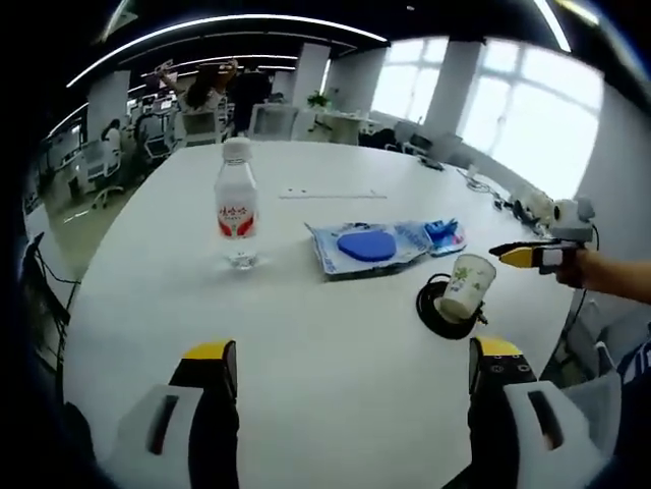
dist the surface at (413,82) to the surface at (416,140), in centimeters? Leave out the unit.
154.1

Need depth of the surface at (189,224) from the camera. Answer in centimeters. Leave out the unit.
33.0

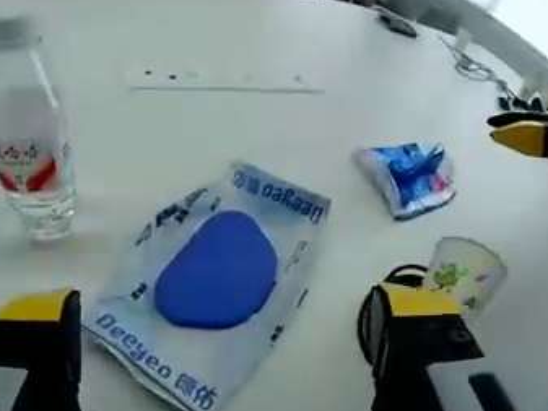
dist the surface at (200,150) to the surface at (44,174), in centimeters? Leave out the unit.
18.8

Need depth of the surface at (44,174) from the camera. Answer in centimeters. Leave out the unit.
17.2

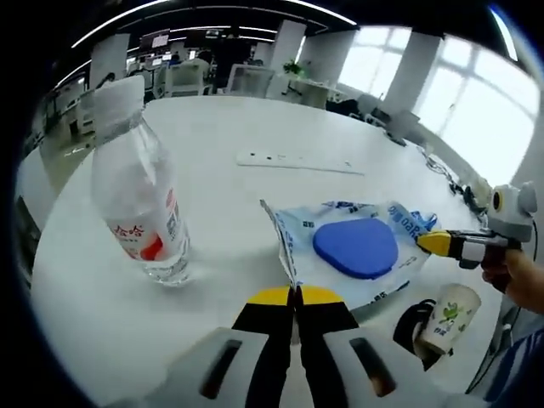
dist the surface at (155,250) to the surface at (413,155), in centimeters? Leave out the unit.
110.1

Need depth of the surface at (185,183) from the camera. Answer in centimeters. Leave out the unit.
24.5

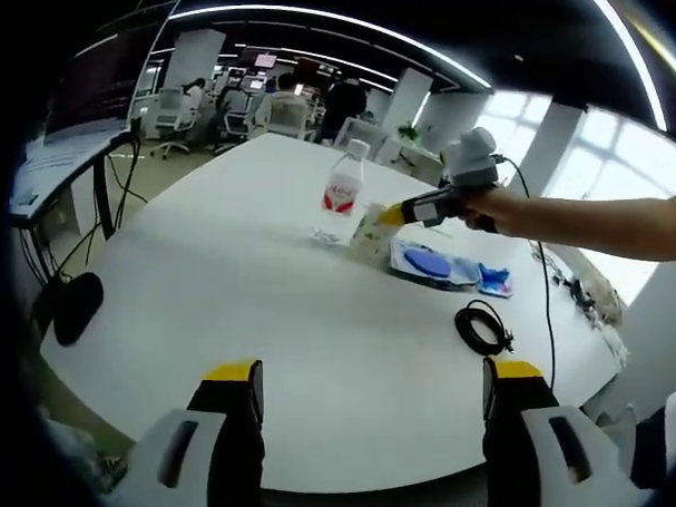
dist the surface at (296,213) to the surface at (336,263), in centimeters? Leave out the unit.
15.2

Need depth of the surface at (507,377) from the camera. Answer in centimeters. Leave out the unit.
7.1

